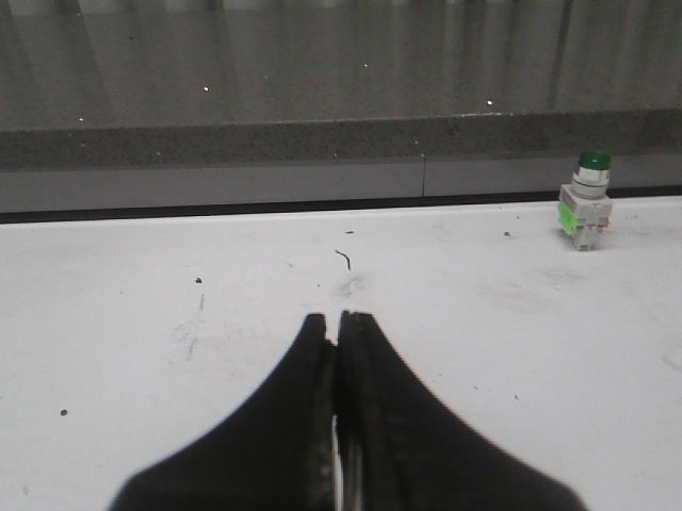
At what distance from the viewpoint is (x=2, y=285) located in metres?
0.44

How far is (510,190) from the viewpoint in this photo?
0.54 metres

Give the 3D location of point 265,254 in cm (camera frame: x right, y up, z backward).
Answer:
(-6.8, -2.1, -46.8)

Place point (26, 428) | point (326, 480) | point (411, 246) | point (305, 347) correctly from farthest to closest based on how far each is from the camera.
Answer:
1. point (411, 246)
2. point (26, 428)
3. point (305, 347)
4. point (326, 480)

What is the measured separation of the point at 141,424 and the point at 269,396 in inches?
10.59

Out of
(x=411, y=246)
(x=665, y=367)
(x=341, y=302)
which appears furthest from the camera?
(x=411, y=246)

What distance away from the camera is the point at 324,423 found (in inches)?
3.20

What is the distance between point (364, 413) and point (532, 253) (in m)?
0.41

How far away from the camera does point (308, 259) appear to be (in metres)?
0.46

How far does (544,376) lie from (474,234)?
0.574 feet

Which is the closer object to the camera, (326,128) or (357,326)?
(357,326)

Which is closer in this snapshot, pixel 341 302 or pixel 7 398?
pixel 7 398

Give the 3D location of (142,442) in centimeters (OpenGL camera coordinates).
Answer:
(-11.5, -12.1, -30.3)

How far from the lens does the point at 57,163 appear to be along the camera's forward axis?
499 millimetres

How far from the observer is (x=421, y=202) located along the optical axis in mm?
543

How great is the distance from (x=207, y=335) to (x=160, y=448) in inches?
3.67

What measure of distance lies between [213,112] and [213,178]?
0.210 feet

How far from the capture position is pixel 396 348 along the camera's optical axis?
0.36m

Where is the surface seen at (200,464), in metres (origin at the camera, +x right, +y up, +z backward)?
(-0.017, -0.028, -0.063)

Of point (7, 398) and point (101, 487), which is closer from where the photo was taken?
point (101, 487)

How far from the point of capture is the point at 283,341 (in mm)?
373

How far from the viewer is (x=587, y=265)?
44.2cm

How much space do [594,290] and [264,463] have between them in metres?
0.41
